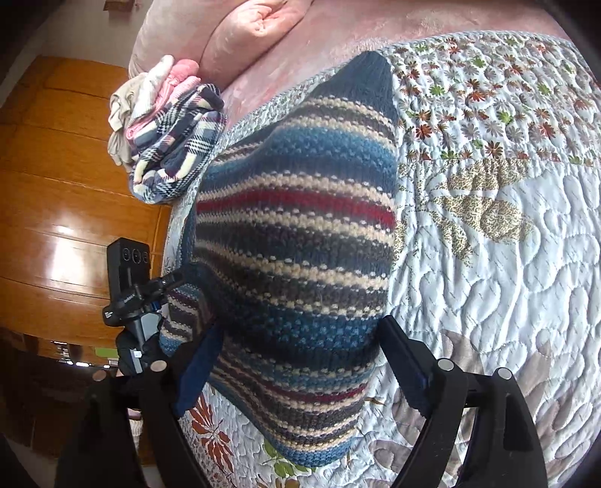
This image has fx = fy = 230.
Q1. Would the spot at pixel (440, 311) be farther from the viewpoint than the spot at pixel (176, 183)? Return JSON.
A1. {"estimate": false}

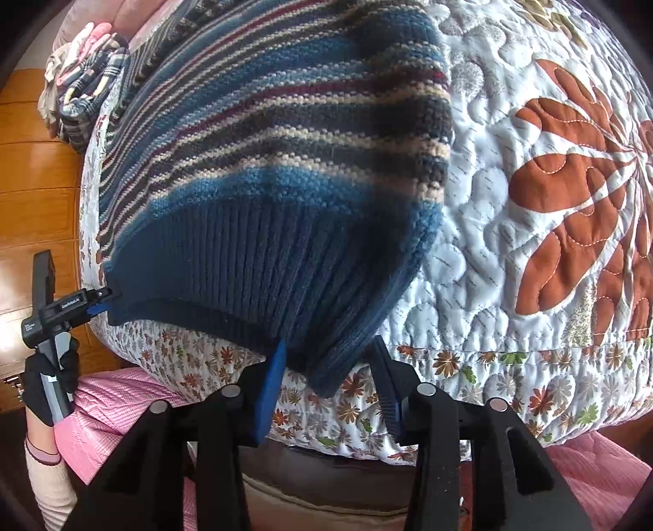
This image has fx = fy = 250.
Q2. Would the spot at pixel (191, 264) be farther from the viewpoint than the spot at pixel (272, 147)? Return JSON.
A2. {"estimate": true}

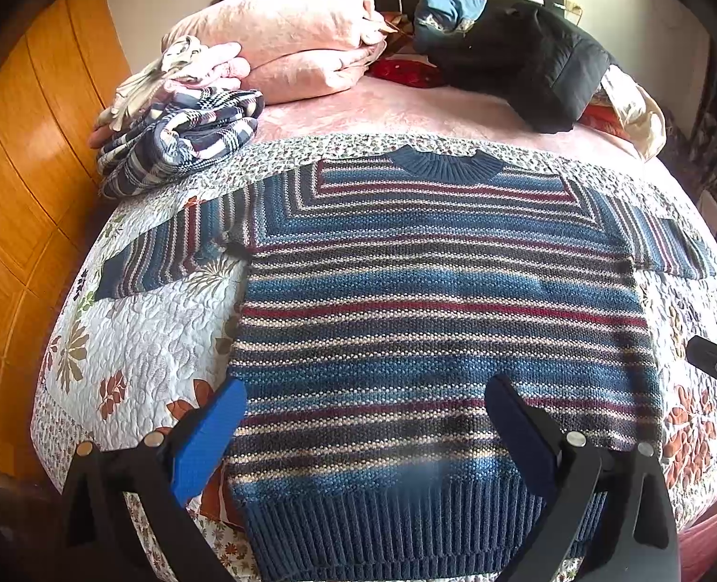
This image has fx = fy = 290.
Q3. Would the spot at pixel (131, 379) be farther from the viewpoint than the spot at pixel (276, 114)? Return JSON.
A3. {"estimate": false}

